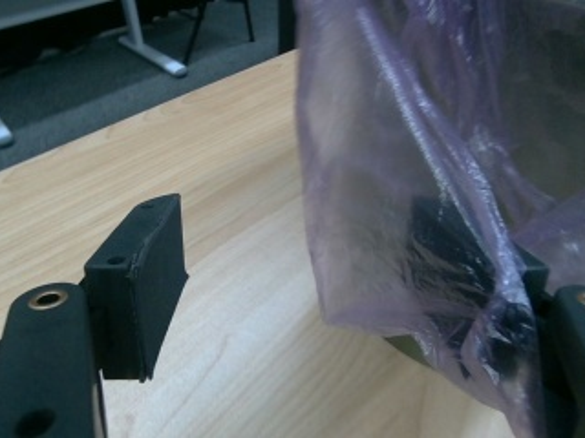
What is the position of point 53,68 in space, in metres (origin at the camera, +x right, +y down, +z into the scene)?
(-1.093, -0.692, 1.731)

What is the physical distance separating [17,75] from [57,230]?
6.120 feet

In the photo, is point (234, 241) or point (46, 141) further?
point (46, 141)

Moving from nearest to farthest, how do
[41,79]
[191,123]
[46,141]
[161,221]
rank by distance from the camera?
[161,221]
[191,123]
[46,141]
[41,79]

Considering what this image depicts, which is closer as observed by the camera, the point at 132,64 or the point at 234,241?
the point at 234,241

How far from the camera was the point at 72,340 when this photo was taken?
0.058 meters

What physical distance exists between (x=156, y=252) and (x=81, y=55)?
215.2cm

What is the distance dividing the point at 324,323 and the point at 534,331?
0.580 feet

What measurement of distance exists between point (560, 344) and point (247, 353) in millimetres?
181

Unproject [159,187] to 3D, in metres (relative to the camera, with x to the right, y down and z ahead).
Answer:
(-0.108, -0.026, 0.315)

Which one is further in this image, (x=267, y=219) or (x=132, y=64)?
(x=132, y=64)

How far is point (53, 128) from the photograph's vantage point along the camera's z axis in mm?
1428

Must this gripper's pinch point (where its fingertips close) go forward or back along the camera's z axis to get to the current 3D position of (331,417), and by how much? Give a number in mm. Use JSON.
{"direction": "forward", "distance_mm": 91}

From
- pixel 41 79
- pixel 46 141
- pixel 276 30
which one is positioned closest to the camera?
pixel 46 141

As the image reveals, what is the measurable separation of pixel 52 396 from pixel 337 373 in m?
0.191

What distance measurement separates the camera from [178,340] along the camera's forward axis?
0.741ft

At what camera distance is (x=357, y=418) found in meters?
0.205

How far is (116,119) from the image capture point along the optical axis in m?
1.499

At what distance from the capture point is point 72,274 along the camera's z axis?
250 millimetres

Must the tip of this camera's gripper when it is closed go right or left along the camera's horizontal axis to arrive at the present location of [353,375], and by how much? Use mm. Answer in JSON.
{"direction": "right", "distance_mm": 32}

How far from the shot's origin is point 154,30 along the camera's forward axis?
2036mm

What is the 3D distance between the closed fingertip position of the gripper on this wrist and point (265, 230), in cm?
17.7

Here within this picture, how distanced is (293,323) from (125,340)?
0.171 m

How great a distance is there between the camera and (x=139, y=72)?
1757mm

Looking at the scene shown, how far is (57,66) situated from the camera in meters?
1.742

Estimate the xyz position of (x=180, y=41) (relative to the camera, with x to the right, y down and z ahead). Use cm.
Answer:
(-56.9, -90.1, 196.2)

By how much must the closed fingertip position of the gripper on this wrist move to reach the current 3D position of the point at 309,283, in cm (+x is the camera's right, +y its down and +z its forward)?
(1.0, 3.5, 14.6)
